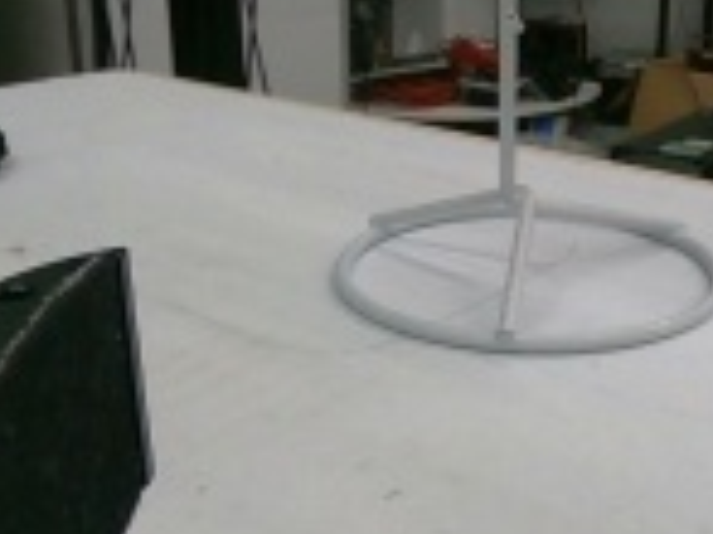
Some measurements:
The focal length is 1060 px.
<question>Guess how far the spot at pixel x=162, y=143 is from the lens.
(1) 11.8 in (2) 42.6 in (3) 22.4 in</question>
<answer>(3) 22.4 in</answer>
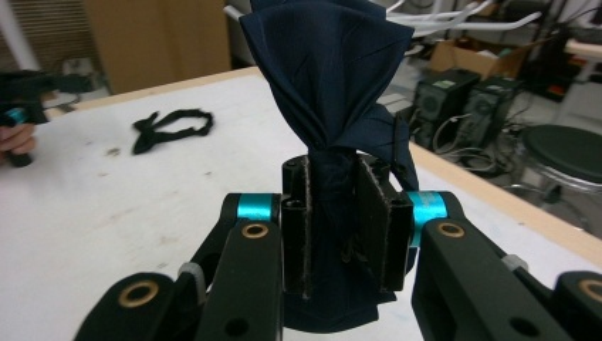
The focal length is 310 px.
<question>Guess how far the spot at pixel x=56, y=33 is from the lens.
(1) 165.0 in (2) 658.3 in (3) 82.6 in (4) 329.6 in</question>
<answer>(3) 82.6 in</answer>
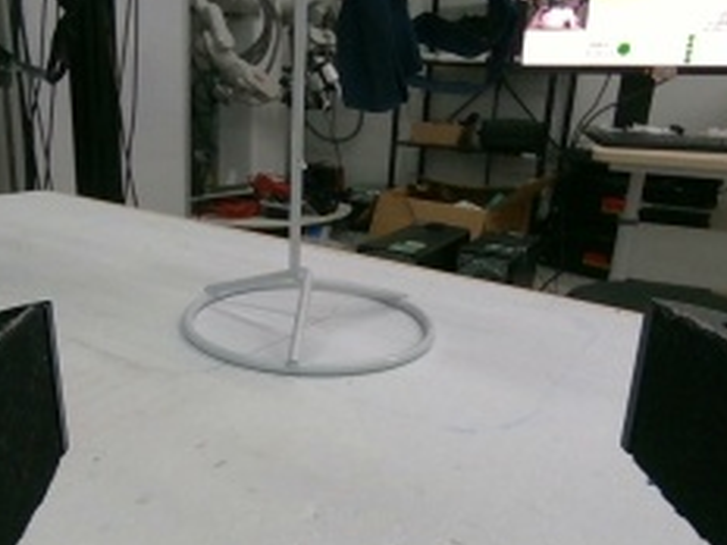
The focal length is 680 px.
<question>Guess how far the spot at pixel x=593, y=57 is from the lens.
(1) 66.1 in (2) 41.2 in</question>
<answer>(1) 66.1 in</answer>
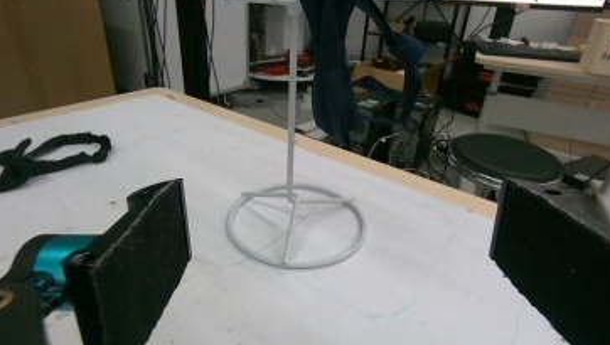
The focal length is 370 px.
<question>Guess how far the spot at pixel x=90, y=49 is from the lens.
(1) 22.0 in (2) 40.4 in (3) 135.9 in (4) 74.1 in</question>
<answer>(4) 74.1 in</answer>
